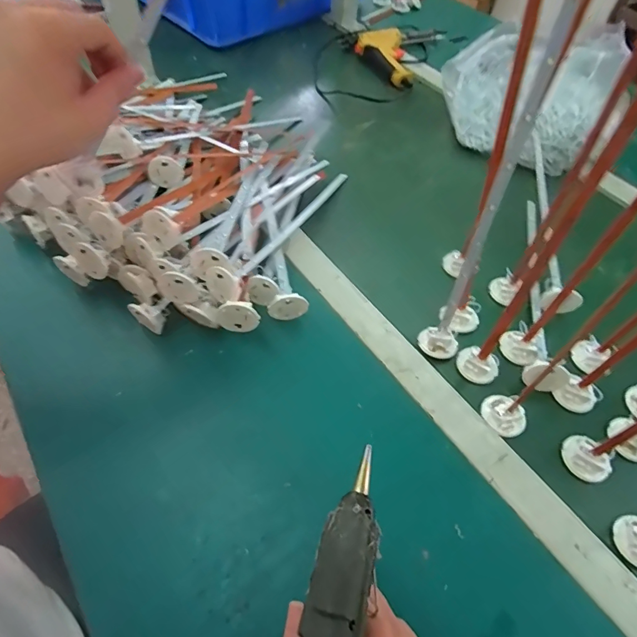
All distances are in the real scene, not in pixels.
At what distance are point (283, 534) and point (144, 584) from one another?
0.341 ft

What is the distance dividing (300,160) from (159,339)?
32.3 cm

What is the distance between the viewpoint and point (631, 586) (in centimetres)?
31.6

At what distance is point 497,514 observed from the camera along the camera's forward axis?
1.111ft

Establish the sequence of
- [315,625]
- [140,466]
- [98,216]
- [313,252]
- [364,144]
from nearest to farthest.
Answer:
[315,625]
[140,466]
[98,216]
[313,252]
[364,144]

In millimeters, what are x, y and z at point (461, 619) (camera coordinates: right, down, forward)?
(100, 210, 298)

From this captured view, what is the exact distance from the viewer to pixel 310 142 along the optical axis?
64.0 centimetres

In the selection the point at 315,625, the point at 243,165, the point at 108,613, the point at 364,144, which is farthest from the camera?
the point at 364,144

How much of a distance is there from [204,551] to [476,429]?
0.808ft

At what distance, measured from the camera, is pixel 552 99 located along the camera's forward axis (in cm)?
60.6

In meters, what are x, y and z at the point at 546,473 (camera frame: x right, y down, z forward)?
(0.196, 0.133, 0.366)

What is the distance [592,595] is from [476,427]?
5.47 inches

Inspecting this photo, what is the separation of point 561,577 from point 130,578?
1.037 feet

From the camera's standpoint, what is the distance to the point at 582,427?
396 millimetres

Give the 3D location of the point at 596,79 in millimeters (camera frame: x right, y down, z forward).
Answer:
(403, -346, 619)

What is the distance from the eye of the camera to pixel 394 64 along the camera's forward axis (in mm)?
779

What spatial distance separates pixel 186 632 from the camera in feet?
0.97

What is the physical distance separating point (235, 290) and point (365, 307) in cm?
14.0

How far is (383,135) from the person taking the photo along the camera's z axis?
0.68 m

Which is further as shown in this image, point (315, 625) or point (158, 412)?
point (158, 412)

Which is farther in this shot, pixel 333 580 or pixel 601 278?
pixel 601 278

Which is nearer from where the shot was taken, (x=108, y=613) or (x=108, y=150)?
(x=108, y=613)

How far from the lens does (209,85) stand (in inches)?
26.59
